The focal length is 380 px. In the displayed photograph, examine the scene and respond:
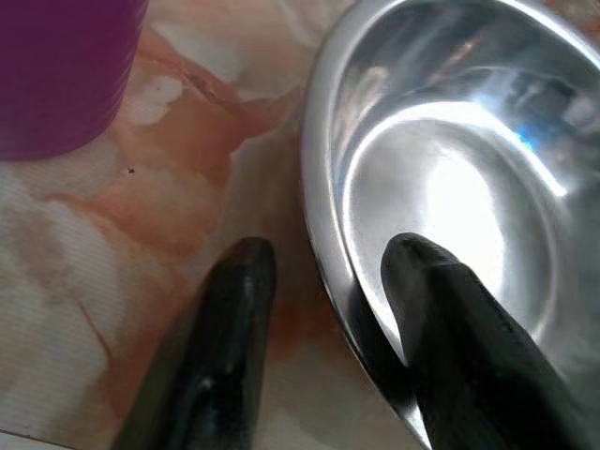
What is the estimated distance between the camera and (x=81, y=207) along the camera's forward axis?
108 mm

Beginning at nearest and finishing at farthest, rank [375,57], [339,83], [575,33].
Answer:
[339,83]
[375,57]
[575,33]

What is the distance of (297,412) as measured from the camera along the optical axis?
0.108m

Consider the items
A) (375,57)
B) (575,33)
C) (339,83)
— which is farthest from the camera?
(575,33)

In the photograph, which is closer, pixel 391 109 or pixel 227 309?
pixel 227 309

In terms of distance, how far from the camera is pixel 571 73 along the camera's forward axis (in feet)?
0.500

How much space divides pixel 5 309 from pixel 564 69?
0.672ft

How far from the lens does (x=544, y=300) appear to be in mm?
156

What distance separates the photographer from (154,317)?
105mm

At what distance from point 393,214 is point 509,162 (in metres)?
0.079

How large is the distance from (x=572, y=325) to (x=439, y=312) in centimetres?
11.4

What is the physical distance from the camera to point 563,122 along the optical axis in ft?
0.549

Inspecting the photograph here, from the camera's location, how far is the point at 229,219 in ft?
0.415

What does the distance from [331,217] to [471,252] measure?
0.085 meters

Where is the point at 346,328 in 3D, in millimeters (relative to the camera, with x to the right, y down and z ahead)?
(9, 22, 81)

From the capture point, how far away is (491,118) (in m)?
0.172

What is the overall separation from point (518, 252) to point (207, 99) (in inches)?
5.54

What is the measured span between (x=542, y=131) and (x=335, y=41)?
120 mm

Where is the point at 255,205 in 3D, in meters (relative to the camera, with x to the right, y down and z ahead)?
(-0.017, -0.007, 0.133)

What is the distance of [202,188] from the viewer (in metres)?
0.127

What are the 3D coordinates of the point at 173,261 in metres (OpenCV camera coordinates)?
(-0.039, 0.010, 0.114)

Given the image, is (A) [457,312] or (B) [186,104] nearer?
(A) [457,312]
